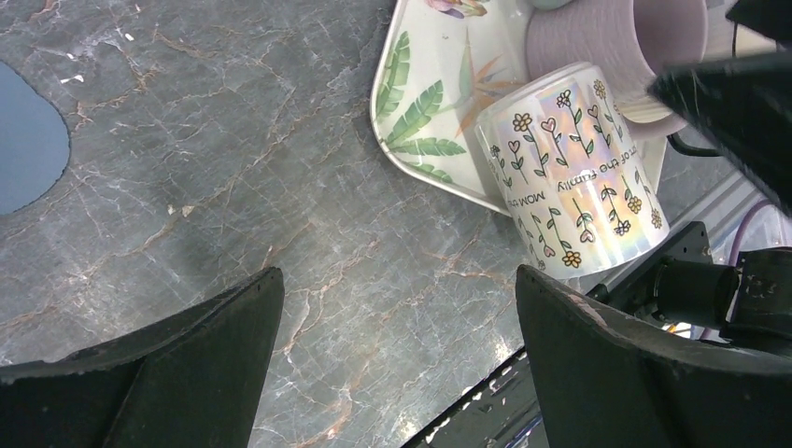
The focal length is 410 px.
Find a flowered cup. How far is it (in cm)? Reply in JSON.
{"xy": [551, 131], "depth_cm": 23.1}
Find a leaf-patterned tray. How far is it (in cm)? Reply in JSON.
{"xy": [452, 61], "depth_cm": 29.0}
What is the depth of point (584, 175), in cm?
23.1
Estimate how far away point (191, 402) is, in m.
0.085
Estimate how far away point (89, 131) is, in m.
0.197
